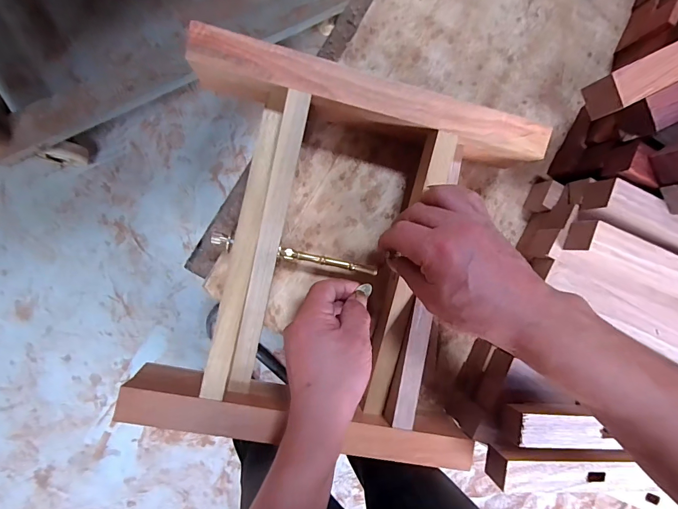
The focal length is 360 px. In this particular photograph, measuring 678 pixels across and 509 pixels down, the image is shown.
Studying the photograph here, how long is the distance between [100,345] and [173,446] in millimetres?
364

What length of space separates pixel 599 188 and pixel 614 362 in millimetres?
197

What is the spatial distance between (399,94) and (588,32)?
0.947ft

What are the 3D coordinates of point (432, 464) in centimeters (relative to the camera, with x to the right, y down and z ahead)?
(8.8, 19.8, 33.6)

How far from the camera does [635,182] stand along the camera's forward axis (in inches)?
13.51

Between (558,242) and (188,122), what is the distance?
0.992m

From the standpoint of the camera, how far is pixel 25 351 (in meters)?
0.949

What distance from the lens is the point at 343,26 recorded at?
0.393 metres

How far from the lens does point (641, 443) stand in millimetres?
222

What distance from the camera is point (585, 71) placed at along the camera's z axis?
42.9 centimetres

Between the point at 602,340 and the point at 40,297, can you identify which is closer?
the point at 602,340

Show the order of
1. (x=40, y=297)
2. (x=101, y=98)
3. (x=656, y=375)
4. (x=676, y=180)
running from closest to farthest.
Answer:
1. (x=656, y=375)
2. (x=676, y=180)
3. (x=101, y=98)
4. (x=40, y=297)

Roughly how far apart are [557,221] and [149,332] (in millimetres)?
1048

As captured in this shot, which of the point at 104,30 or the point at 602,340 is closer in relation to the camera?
the point at 602,340

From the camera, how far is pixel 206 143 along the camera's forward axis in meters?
1.032

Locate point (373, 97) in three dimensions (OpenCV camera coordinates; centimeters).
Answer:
(3.0, -13.6, 31.4)

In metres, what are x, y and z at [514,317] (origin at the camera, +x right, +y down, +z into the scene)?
(0.118, 0.042, 0.241)

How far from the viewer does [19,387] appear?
3.188 ft

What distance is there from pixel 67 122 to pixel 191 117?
1.015 feet

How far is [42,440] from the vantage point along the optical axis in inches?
38.20

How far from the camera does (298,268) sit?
0.369 meters

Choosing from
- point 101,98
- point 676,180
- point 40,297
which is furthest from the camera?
point 40,297

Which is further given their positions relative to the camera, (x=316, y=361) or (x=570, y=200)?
(x=570, y=200)
